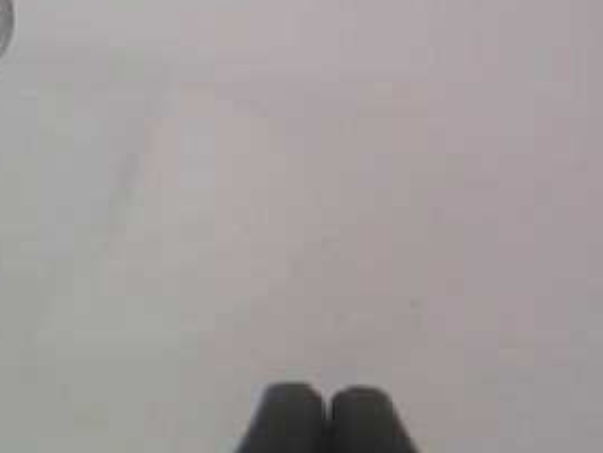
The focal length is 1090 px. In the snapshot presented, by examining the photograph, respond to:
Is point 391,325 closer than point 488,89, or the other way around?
point 391,325

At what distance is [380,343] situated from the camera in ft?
1.194

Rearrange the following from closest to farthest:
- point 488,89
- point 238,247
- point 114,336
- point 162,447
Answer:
point 162,447
point 114,336
point 238,247
point 488,89

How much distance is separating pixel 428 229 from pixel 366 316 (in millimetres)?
54

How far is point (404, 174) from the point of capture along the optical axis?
1.440ft

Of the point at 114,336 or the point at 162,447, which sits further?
the point at 114,336

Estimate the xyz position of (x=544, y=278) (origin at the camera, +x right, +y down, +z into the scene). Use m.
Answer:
(0.087, 0.019, 0.390)

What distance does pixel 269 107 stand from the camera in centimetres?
47.6

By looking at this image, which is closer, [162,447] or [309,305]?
[162,447]

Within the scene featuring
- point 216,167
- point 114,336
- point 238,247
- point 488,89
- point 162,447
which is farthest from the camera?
point 488,89

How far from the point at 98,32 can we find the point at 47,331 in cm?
20.6

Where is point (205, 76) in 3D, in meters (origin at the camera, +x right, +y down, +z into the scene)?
(-0.044, -0.068, 0.497)

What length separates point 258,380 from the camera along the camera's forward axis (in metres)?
0.350

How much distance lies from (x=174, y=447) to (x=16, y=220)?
5.01 inches

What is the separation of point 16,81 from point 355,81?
15.3 cm

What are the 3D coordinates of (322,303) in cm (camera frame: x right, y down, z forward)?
(0.7, 2.6, 37.9)

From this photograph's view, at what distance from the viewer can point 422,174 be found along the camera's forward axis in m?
0.439

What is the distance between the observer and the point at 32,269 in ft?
1.282

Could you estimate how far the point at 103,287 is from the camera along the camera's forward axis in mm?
384

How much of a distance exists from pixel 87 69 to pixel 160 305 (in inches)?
6.46

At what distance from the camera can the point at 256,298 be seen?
38.0cm

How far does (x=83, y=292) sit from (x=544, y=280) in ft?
0.533

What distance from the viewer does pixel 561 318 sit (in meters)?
0.375
